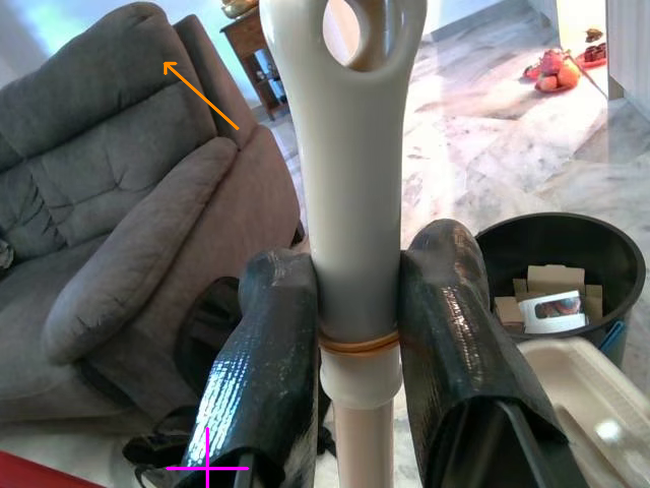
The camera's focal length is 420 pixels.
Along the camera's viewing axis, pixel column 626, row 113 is 134.7 centimetres out.
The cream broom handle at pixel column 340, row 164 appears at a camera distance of 7.6 centimetres.
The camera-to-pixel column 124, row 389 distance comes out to 91.6 centimetres.
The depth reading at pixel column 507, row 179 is 135.7 centimetres.
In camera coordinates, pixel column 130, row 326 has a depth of 80.6 centimetres.
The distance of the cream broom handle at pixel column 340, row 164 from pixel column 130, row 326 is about 84.5 centimetres.
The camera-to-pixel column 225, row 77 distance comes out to 126.2 centimetres.
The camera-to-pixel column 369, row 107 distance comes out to 7.2 centimetres.
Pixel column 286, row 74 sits 7.1 centimetres from the camera.
